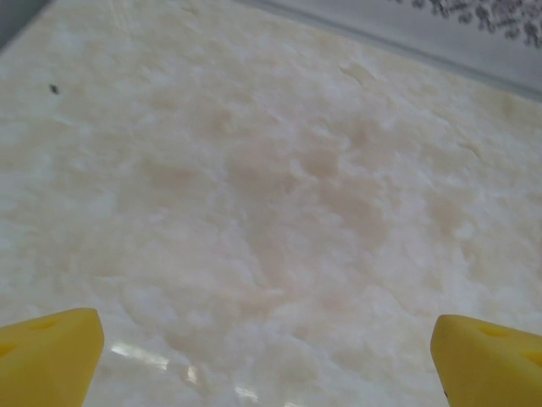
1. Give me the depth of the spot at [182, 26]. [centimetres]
39.4 cm
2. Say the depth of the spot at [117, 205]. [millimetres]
289 mm
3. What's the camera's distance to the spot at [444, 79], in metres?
0.412 m
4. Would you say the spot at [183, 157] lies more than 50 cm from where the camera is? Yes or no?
No
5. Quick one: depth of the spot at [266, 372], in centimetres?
24.8 cm
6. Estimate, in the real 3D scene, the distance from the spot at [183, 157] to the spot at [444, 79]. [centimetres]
33.5 cm
